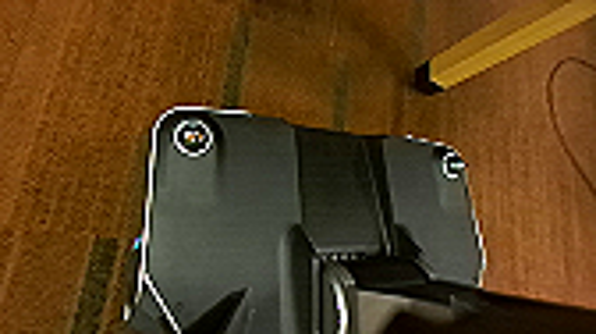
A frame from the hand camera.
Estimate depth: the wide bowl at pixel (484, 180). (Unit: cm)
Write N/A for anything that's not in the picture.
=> N/A
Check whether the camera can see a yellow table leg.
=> yes
